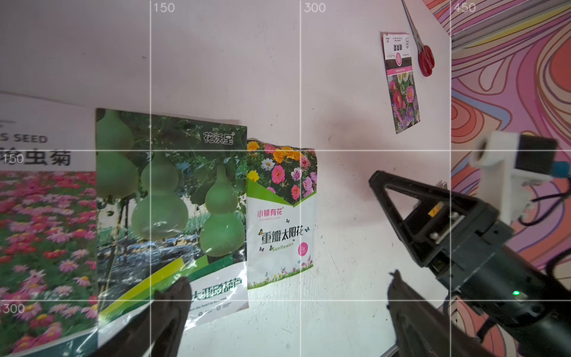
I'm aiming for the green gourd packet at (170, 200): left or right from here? left
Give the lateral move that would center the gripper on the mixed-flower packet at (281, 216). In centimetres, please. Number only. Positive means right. -0.6
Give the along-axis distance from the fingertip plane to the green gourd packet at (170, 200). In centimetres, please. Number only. 7.9
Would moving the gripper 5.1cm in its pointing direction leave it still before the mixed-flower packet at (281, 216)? Yes
